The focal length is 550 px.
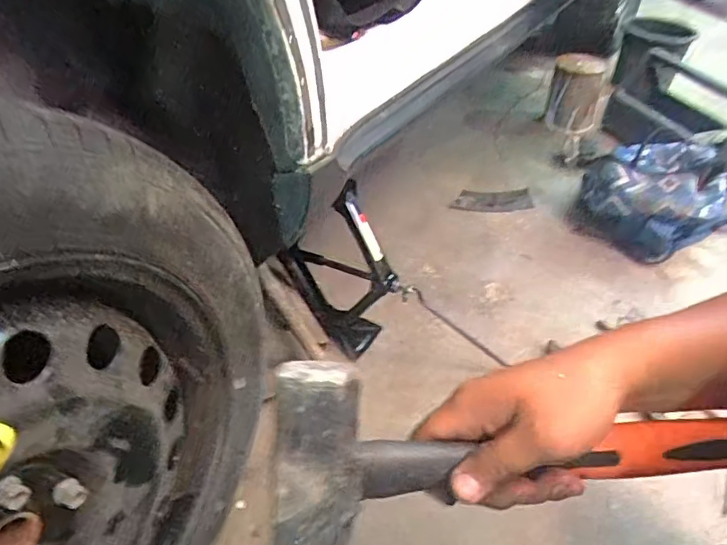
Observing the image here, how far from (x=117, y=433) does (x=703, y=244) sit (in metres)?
1.430

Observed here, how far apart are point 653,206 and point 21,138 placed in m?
1.280

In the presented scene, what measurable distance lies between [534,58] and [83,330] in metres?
2.121

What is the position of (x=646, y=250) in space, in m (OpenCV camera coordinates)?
(0.697, -0.053, 1.337)

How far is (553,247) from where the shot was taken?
137.3 cm

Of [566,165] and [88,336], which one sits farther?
[566,165]

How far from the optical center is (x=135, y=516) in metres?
0.548

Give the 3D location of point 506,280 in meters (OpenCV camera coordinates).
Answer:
(0.331, 0.019, 1.261)

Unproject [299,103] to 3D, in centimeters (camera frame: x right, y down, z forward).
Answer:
(-5.9, -15.6, 50.7)

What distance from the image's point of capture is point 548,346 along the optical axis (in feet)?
3.540

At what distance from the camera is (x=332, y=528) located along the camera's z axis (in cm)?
31.6

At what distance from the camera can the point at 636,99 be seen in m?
1.791

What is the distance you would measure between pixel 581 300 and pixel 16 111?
1.120 m

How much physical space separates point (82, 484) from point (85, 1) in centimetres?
43.3

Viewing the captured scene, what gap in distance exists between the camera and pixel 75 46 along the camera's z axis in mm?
532

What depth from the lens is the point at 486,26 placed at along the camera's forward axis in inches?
79.52

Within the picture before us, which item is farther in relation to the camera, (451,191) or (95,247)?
(451,191)

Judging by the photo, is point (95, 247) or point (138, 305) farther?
point (138, 305)

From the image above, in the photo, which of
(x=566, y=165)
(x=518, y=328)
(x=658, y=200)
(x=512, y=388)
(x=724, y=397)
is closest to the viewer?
(x=512, y=388)

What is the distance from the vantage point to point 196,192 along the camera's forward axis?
0.496 m

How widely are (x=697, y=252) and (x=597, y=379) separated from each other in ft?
4.133

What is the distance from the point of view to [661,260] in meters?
1.327

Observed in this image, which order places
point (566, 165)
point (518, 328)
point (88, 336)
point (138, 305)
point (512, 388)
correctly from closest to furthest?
point (512, 388)
point (88, 336)
point (138, 305)
point (518, 328)
point (566, 165)
